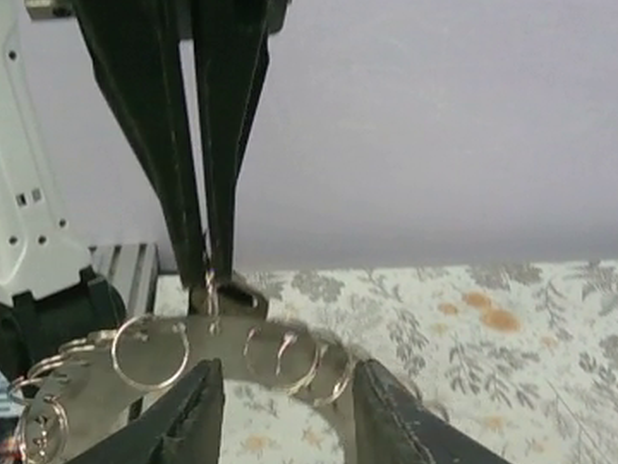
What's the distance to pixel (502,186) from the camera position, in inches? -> Around 32.5 inches.
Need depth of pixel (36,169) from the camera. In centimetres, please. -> It's 43.7 centimetres away.
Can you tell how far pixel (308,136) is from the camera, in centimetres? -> Its depth is about 77.0 centimetres.
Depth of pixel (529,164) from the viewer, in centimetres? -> Its depth is about 81.5 centimetres.
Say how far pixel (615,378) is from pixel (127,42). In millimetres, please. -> Around 594 millimetres.
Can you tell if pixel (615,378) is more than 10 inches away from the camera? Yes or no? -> yes
